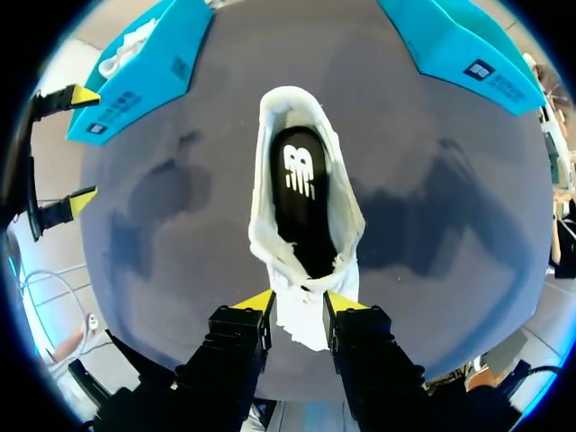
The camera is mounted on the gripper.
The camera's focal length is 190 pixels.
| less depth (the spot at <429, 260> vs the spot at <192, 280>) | the spot at <429, 260> |
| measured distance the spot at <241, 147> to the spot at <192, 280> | 0.224 meters |
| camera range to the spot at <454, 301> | 0.231 meters |
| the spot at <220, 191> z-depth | 0.247 meters |
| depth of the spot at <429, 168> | 0.218 meters |
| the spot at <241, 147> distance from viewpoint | 0.238 meters |
